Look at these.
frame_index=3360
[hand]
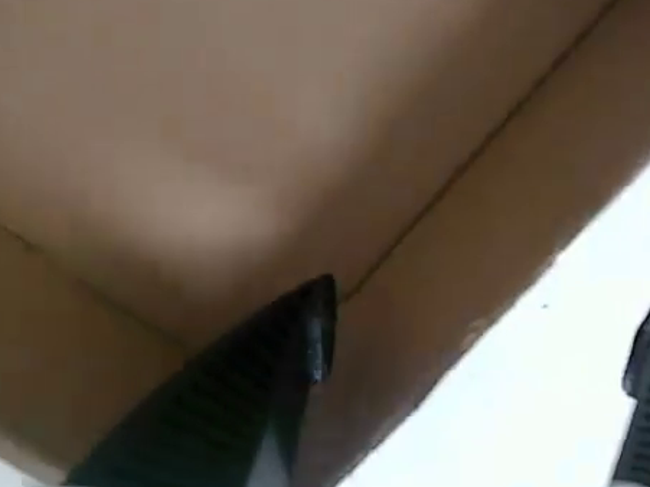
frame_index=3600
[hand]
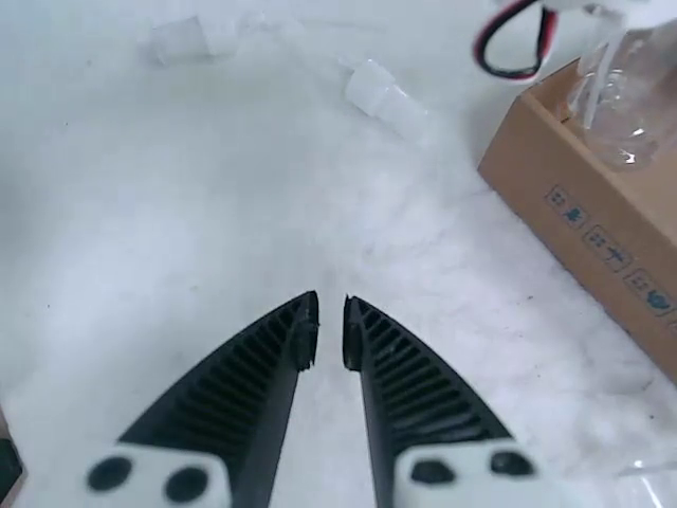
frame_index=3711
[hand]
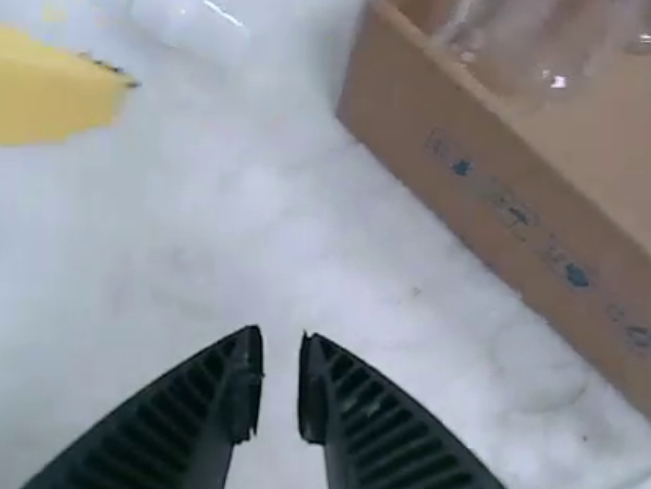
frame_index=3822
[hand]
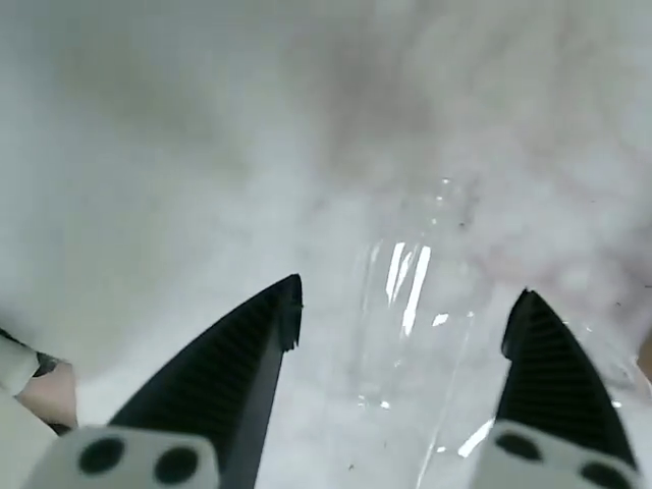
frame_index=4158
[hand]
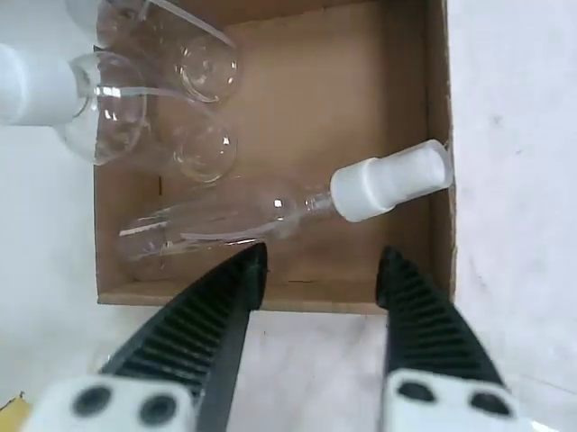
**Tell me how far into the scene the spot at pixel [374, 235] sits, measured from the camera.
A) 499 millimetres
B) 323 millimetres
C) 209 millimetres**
C

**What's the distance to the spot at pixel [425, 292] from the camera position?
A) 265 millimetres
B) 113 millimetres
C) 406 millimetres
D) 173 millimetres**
B

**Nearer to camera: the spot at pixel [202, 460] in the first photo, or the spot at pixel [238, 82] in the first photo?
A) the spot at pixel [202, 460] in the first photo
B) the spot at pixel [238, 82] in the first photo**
A

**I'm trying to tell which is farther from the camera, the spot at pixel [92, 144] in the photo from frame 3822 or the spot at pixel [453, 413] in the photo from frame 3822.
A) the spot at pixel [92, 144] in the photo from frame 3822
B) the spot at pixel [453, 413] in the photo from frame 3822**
B

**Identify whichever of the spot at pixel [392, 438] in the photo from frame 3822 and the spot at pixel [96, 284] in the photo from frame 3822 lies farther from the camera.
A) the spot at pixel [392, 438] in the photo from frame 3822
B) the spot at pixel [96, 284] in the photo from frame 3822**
A

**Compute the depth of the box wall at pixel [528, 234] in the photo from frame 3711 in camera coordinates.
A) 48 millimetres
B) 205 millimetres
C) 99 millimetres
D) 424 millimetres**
B

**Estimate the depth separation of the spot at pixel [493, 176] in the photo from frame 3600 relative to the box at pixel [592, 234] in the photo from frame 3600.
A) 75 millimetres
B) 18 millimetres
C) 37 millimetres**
C

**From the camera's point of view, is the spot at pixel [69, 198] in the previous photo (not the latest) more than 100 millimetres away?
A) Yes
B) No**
A

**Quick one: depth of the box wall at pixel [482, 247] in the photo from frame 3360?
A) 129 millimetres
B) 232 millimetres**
A

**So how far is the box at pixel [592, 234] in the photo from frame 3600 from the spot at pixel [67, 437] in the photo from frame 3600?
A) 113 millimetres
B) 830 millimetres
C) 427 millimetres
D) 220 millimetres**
D

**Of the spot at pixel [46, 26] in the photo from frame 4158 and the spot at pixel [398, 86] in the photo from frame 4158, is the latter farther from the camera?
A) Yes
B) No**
B

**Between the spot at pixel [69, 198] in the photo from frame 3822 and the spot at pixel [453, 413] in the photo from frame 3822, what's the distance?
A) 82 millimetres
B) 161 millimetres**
B

